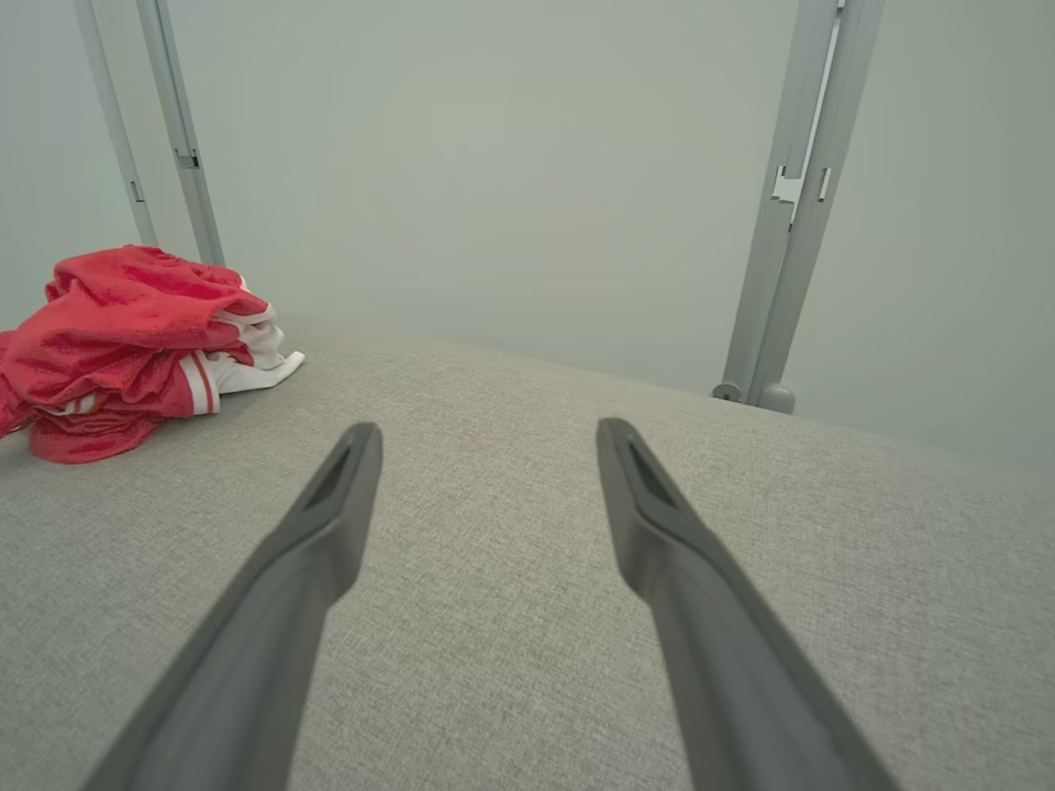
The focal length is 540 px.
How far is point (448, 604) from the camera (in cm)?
24.3
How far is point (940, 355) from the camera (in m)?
0.583
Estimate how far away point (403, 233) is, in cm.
86.5
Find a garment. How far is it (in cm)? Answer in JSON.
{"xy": [148, 338], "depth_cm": 33.4}
